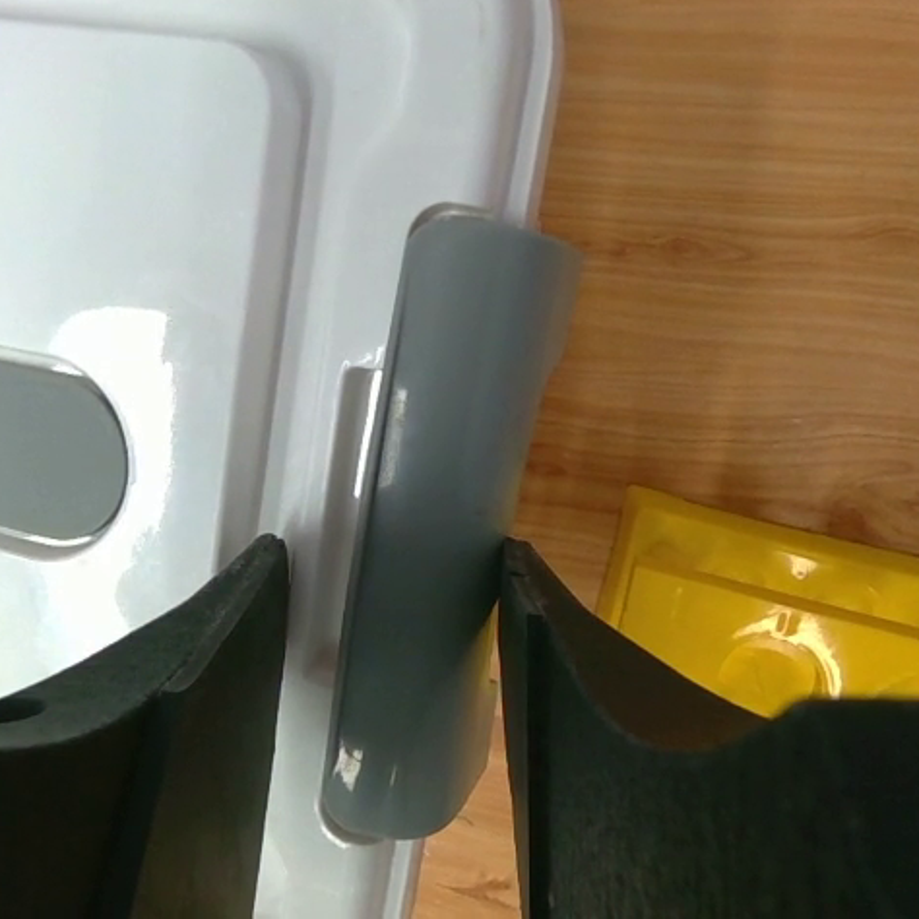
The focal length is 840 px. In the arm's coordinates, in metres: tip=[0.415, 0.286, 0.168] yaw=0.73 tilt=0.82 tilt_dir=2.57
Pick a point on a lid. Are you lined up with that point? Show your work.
Lid: at (68, 192)
Where the gripper would land, going straight down: (395, 558)
Error right in the image ~ -0.055 m
Error up in the image ~ 0.064 m
Image right, in the arm's axes = (cos(yaw), sin(yaw)) = (cos(0.73), sin(0.73)) = (0.745, 0.667)
Image up, in the arm's axes = (-sin(yaw), cos(yaw)) = (-0.667, 0.745)
Move = error right * image right + error up * image up = -0.055 * (0.745, 0.667) + 0.064 * (-0.667, 0.745) = (-0.084, 0.011) m
New position = tip + move = (0.415, 0.286) + (-0.084, 0.011) = (0.331, 0.297) m
Distance to move = sqrt((-0.084)**2 + 0.011**2) = 0.085 m
Lined up (within 0.02 m)? 0.085 >= 0.02, so no
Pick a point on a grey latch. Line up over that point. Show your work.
Grey latch: at (489, 278)
Where the gripper would land, going straight down: (395, 558)
Error right in the image ~ 0.019 m
Error up in the image ~ 0.047 m
Image right, in the arm's axes = (cos(yaw), sin(yaw)) = (cos(0.73), sin(0.73)) = (0.745, 0.667)
Image up, in the arm's axes = (-sin(yaw), cos(yaw)) = (-0.667, 0.745)
Move = error right * image right + error up * image up = 0.019 * (0.745, 0.667) + 0.047 * (-0.667, 0.745) = (-0.017, 0.048) m
New position = tip + move = (0.415, 0.286) + (-0.017, 0.048) = (0.398, 0.334) m
Distance to move = sqrt((-0.017)**2 + 0.048**2) = 0.051 m
Lined up to begin with (within 0.02 m)? 0.051 >= 0.02, so no
